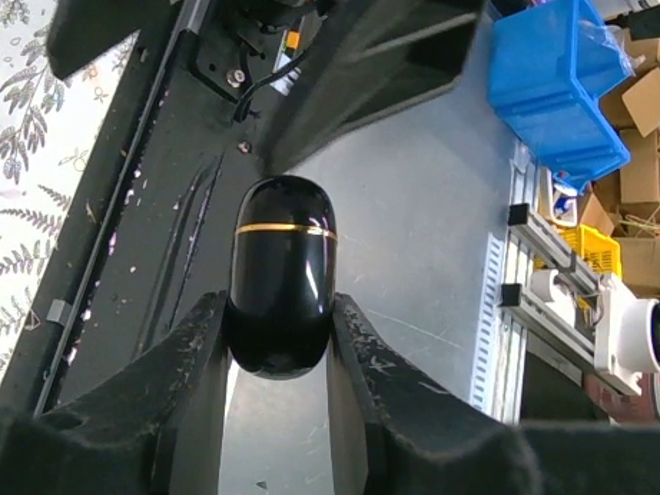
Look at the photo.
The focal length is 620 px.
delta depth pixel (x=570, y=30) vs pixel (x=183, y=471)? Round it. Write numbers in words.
sixty-seven centimetres
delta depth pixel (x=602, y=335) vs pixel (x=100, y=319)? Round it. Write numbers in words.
fifty-seven centimetres
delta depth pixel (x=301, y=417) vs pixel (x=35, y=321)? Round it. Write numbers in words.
fifteen centimetres
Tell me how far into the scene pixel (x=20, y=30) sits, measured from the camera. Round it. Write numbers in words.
thirty-five centimetres
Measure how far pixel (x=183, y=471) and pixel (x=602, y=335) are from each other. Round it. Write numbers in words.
ninety-seven centimetres
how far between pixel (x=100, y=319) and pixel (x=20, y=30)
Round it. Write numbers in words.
eighteen centimetres
